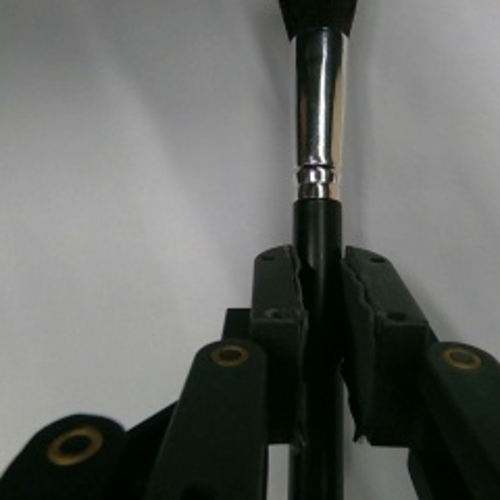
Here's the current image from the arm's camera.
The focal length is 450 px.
At its longest, the silver ferrule measures roughly 3.7 cm.
In reality, the silver ferrule is 1.0 cm wide.
